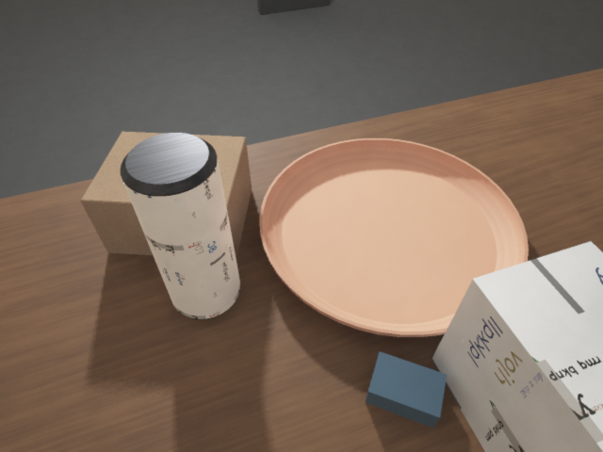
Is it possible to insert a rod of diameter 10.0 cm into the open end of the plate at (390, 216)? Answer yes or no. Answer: yes
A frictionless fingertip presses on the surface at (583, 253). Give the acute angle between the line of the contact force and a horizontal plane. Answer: ~90 degrees
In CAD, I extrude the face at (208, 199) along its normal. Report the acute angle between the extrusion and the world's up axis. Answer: ~90 degrees
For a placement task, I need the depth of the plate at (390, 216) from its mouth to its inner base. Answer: ~1.7 cm
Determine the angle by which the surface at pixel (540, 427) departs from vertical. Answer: ~0 degrees
